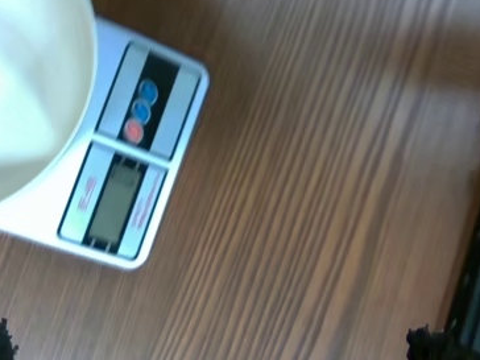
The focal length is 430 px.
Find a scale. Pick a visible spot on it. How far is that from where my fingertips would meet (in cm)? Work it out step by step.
Where the fingertips would meet: at (217, 349), depth ≈ 9.5 cm
Scale: at (90, 210), depth ≈ 28.4 cm
Ahead = object depth − fingertip depth = 28.4 − 9.5 = 18.9 cm
Right of the fingertips ≈ -8.6 cm
Down from the fingertips ≈ -2.6 cm
Straight-line distance = √(ahead² + right² + down²) = √(18.9² + (-8.6)² + (-2.6)²) = 20.9 cm
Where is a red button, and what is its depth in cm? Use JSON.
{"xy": [133, 129], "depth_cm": 29.2}
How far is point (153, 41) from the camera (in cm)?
31.4
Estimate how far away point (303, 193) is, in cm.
33.8
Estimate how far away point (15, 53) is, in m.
0.269
